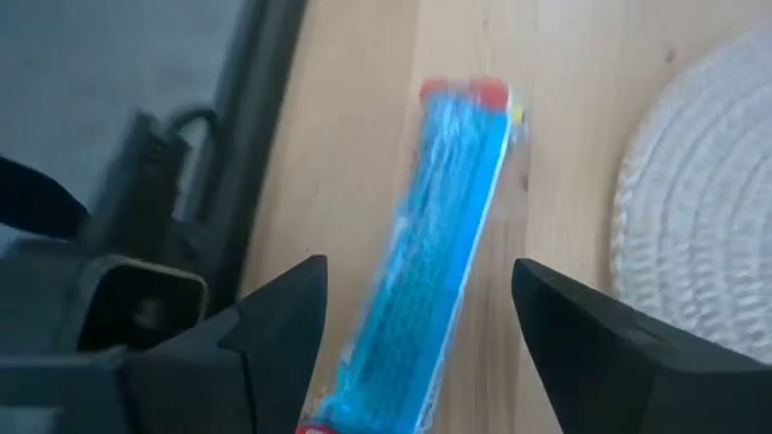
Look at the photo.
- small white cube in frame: False
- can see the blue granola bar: True
